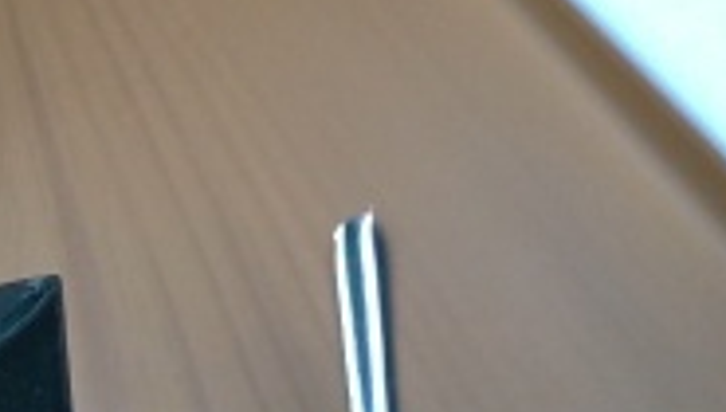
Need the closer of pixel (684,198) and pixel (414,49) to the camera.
pixel (684,198)
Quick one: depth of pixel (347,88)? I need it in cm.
20.5 centimetres
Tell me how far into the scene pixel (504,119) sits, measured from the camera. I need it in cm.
19.8 centimetres
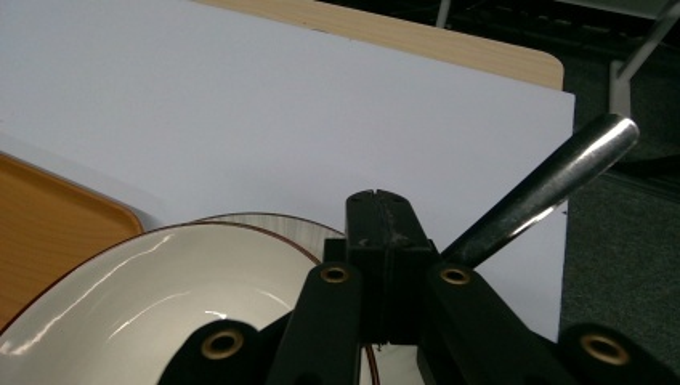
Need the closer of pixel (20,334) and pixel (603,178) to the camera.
pixel (20,334)
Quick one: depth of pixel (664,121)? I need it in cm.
132.6 centimetres
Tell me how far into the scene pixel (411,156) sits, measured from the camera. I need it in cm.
24.6 centimetres
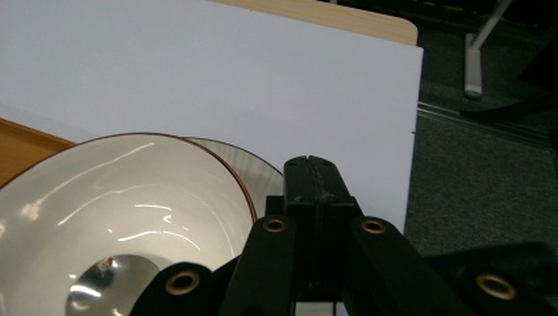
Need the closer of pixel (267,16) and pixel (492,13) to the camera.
pixel (267,16)
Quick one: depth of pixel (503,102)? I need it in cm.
130.3 centimetres
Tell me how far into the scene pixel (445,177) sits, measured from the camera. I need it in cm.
105.7 centimetres
